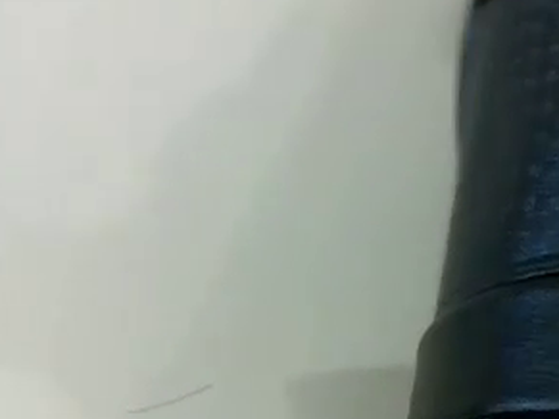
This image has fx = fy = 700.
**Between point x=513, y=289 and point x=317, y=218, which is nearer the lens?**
point x=513, y=289

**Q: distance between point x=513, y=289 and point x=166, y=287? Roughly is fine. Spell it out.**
one hundred thirteen millimetres

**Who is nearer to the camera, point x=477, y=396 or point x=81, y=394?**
point x=477, y=396

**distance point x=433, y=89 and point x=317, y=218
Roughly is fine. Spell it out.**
forty-five millimetres

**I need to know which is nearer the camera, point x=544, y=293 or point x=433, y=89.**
point x=544, y=293

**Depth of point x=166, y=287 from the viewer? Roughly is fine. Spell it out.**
one hundred ninety-four millimetres

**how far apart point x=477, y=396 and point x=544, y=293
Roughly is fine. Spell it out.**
nineteen millimetres

